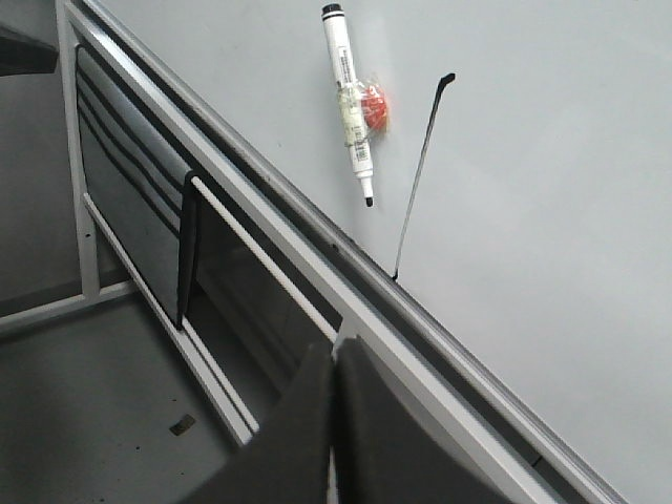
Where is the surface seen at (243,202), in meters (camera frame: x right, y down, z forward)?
(-0.101, -0.041, 0.535)

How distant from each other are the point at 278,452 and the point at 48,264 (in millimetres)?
1270

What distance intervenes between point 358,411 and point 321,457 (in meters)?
0.014

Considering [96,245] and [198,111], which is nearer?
[198,111]

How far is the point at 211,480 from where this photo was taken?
2.57 inches

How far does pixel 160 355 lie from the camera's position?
1268 mm

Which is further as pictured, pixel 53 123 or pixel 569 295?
pixel 53 123

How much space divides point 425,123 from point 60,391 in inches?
45.33

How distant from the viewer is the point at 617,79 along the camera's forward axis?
0.239m

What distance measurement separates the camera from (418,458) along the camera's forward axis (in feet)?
0.230

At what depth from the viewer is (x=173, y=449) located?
110.4cm

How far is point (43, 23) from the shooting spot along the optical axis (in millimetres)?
850

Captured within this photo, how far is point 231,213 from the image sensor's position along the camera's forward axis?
0.588 meters

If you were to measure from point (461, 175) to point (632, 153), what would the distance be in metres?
0.098

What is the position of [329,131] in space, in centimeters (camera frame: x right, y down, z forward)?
(-0.9, -8.6, 40.6)

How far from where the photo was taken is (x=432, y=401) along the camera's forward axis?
389 millimetres

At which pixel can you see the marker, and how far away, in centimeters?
(347,95), 34.6 centimeters

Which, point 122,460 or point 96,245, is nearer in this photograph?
point 122,460
